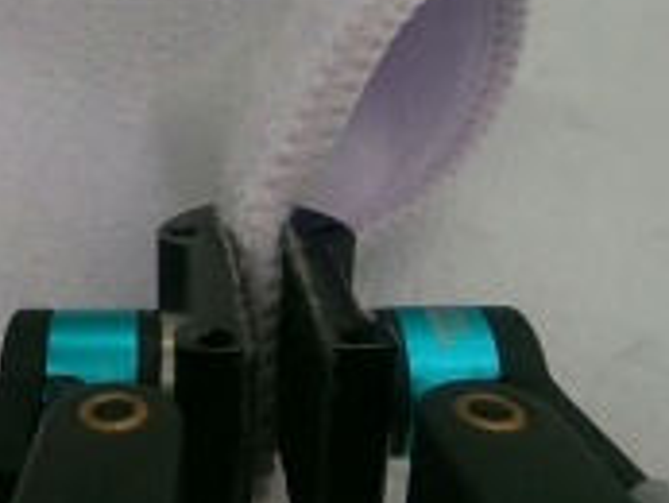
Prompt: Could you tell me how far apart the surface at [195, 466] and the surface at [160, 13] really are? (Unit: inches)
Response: 4 in

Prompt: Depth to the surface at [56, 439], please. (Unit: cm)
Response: 6 cm

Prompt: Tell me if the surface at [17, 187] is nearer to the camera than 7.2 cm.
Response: no

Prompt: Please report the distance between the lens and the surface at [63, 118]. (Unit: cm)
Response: 14 cm

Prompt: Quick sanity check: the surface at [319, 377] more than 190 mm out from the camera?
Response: no

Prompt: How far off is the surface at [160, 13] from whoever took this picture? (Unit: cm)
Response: 15 cm

